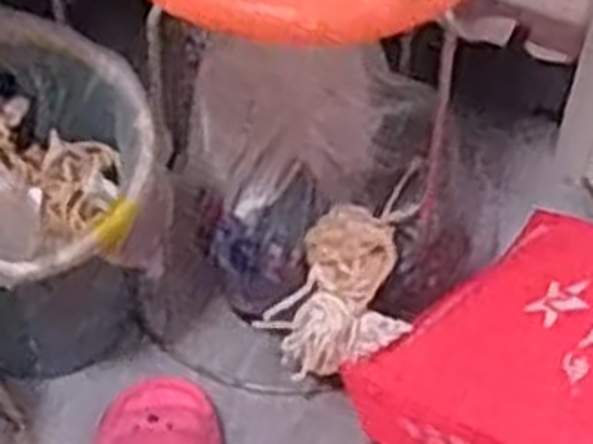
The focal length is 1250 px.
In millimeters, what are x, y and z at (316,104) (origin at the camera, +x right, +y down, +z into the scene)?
(19, -109, 1187)

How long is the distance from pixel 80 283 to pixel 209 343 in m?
0.137

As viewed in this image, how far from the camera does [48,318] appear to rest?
3.786 ft

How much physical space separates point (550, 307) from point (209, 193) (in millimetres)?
347

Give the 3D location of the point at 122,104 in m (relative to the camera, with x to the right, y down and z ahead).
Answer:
(-0.145, -0.097, 1.061)

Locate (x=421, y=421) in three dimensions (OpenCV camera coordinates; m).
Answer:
(0.102, 0.163, 1.011)

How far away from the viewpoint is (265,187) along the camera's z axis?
114.9 centimetres

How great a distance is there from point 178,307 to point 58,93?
229mm

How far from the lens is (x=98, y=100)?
1.079m

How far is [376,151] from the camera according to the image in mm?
1290

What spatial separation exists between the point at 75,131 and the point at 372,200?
11.63 inches

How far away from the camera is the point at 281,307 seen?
1129 mm

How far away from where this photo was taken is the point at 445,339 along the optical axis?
3.472ft

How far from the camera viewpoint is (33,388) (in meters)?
1.150

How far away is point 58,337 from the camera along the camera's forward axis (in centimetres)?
115.4

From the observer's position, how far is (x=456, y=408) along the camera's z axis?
997 mm

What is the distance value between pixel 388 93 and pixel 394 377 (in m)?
0.358
